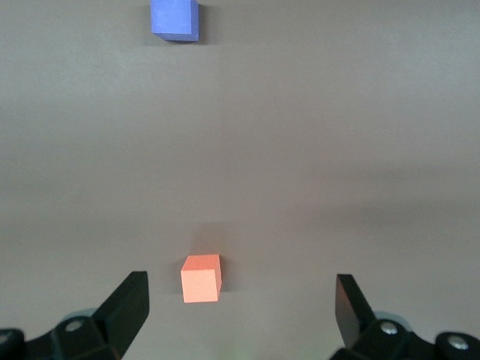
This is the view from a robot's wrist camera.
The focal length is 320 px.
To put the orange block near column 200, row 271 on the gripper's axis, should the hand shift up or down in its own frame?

down

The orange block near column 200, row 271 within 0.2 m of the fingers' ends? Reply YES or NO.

NO

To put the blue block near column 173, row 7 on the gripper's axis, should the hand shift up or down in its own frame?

up

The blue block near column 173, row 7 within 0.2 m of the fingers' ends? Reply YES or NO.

NO

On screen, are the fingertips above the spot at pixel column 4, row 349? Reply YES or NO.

YES

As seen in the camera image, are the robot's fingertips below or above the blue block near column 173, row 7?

below

